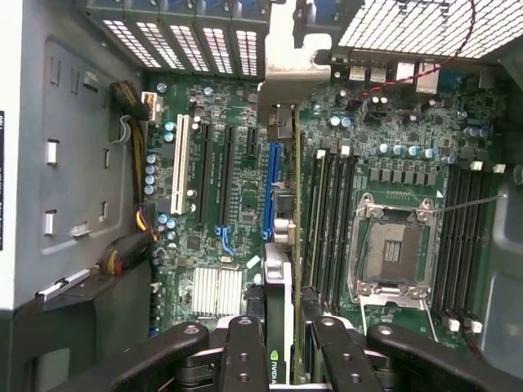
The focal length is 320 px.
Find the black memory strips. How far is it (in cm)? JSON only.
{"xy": [327, 221], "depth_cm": 29.3}
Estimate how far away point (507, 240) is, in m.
0.281
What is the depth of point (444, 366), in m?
0.082
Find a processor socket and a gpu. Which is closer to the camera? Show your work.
Processor socket: at (392, 244), depth ≈ 29.6 cm
Gpu: at (278, 277), depth ≈ 13.5 cm
Depths: 13.5 < 29.6
Answer: gpu
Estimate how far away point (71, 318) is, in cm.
17.5
